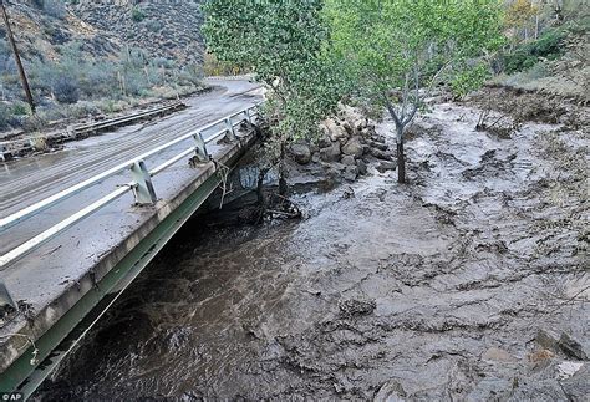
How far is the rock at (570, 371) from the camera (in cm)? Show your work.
Opposite edges: (557, 376), (584, 363)
True span ~ 40.2 cm
Span in the image = sqrt((584 - 557)**2 + (376 - 363)**2) = 30 px
Focal length ~ 410 px
Distance from the camera = focal length * true span / span in the image = 410 * 40.2 / 30 = 549.4 cm
